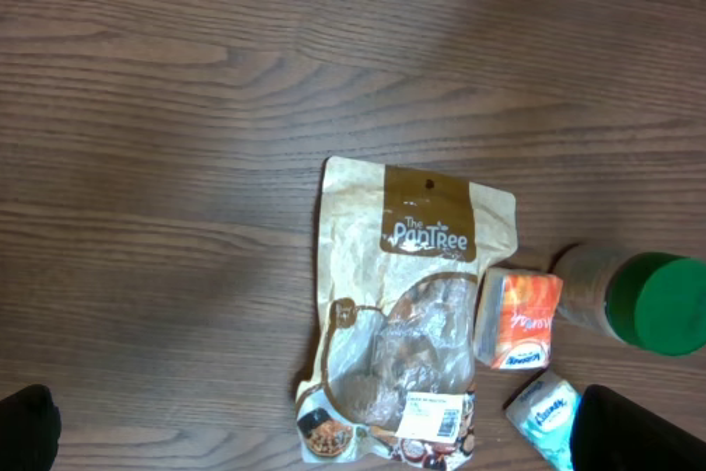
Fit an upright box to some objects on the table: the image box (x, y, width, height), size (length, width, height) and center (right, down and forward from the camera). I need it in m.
- brown and white food pouch: [296, 157, 221, 314], [0.218, 0.146, 0.033], [0.035, 0.063, 0.345] m
- orange and white packet: [473, 268, 89, 102], [0.075, 0.056, 0.031], [0.120, 0.063, 0.369] m

